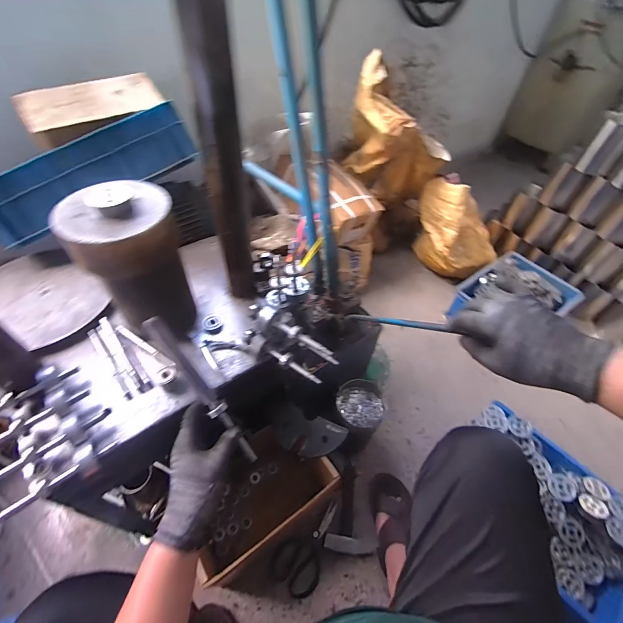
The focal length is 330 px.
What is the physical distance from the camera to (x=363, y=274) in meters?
1.288

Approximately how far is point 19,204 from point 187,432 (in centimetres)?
56.5

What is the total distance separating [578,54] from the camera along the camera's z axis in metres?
1.798

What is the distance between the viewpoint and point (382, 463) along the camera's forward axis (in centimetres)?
94.4

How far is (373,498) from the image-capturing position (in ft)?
2.880

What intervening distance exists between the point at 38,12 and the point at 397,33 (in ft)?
3.932

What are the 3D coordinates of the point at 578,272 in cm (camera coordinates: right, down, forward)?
(109.9, -16.1, 133.3)

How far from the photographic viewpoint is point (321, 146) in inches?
21.89

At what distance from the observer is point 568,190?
123.9cm

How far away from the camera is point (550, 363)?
0.323 metres

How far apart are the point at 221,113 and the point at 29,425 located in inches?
20.67

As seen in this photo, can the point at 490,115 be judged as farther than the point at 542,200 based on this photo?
Yes

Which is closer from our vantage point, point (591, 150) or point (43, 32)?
point (43, 32)

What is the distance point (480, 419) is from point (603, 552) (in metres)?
0.350

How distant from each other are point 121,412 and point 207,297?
0.266m

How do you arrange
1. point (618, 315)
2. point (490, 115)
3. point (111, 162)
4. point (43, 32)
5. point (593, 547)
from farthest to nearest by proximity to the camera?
point (490, 115), point (618, 315), point (43, 32), point (593, 547), point (111, 162)

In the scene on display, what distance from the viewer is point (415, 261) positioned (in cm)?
148.7

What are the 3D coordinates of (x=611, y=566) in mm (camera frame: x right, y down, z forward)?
(648, 551, 718)

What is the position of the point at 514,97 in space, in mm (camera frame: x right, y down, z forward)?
(1376, -1446, 2157)

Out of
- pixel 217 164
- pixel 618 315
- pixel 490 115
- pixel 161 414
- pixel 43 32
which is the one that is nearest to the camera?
pixel 217 164

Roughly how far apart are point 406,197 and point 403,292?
38.6cm

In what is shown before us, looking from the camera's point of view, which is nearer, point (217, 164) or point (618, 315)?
point (217, 164)

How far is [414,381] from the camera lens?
3.699 ft
